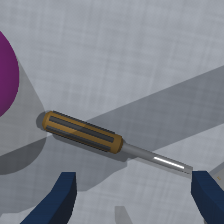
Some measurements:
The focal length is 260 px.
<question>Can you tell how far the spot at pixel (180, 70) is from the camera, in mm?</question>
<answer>~229 millimeters</answer>
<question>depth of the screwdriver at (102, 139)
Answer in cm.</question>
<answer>~22.7 centimeters</answer>
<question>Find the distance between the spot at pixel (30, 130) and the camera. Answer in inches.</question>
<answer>~9.6 inches</answer>
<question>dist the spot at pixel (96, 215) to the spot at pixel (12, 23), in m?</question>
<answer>~0.202 meters</answer>
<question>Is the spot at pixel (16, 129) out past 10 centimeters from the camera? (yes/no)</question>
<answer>yes</answer>
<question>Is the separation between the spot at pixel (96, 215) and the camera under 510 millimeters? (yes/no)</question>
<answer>yes</answer>
